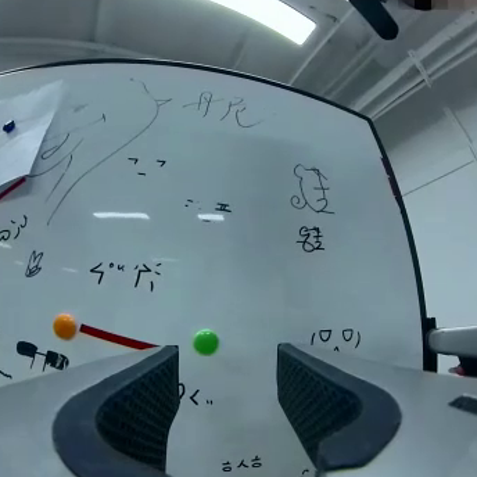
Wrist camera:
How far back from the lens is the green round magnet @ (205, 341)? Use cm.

~24.2cm

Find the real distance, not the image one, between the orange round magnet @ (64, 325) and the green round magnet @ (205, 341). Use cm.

~17.9cm

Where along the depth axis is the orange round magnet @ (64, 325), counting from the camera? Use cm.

~21.1cm

